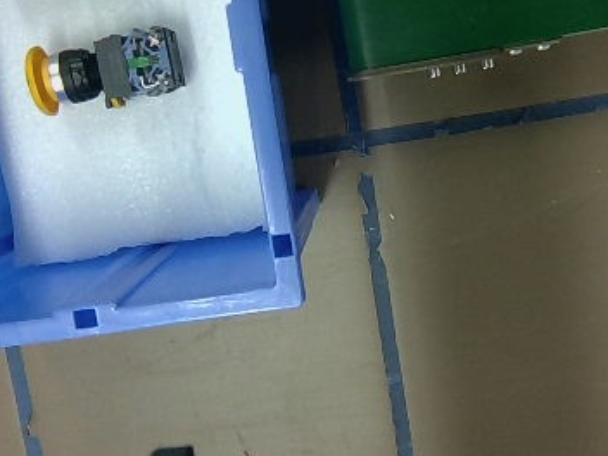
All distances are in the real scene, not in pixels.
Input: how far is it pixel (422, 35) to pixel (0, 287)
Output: Approx. 0.265 metres.
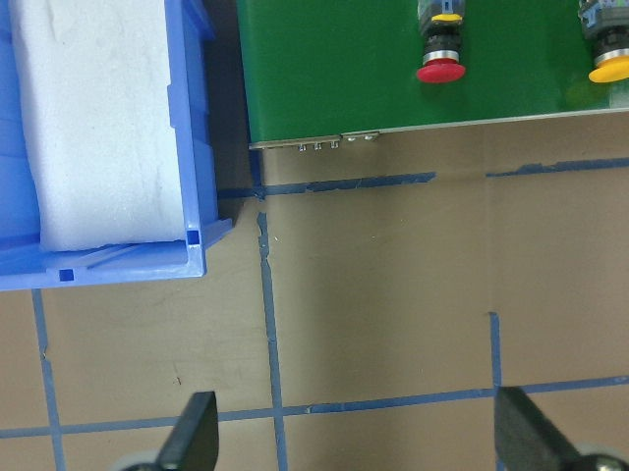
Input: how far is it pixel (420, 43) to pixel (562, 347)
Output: Approx. 0.353 metres.
